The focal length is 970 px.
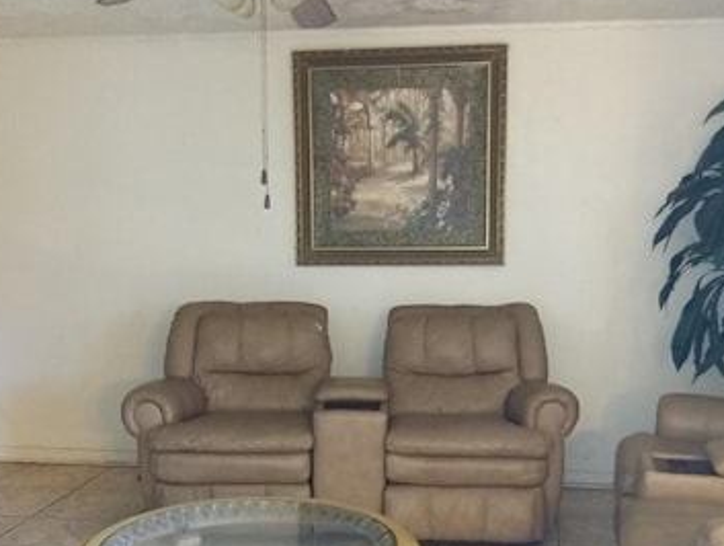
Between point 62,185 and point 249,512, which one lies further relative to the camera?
point 62,185

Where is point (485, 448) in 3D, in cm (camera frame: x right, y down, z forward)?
(50, 71, 386)

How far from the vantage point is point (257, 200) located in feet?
16.7

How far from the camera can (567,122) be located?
4833 mm

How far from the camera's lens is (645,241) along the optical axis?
15.8 ft

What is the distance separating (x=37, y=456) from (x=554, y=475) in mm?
2995

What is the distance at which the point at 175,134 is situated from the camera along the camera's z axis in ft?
16.9

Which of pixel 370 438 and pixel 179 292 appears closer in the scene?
pixel 370 438

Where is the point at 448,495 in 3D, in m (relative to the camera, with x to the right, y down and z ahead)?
(0.35, 0.91, 3.90)

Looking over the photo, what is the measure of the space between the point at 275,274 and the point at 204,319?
542 millimetres

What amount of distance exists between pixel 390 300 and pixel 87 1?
2.00m

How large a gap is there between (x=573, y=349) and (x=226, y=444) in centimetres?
189

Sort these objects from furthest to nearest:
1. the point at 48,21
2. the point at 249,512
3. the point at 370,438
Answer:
1. the point at 48,21
2. the point at 370,438
3. the point at 249,512

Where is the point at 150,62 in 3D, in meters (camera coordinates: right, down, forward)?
(-1.10, -1.09, 5.13)

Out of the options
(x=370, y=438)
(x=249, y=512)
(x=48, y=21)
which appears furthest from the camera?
(x=48, y=21)

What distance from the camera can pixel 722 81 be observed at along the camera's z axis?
471 centimetres

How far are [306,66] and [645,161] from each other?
174cm

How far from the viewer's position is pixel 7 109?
5.26 m

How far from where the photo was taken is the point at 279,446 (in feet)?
13.1

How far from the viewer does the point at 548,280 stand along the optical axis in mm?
4893

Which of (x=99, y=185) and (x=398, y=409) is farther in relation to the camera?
(x=99, y=185)

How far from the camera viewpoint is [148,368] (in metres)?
5.23

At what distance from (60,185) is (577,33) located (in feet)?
9.16
